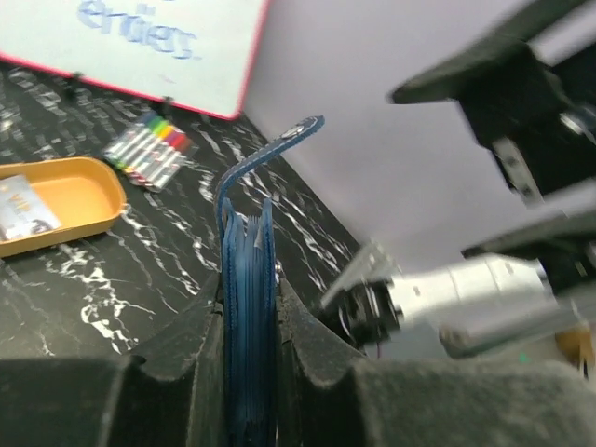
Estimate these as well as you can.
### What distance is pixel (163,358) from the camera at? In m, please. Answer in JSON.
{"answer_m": 0.038}

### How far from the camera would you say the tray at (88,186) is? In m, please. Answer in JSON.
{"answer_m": 0.535}

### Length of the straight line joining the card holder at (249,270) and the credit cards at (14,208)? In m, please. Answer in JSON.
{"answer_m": 0.459}

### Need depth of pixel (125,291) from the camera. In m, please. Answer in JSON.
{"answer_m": 0.503}

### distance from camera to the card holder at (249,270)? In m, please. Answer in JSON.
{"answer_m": 0.114}

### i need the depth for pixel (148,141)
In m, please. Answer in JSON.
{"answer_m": 0.640}

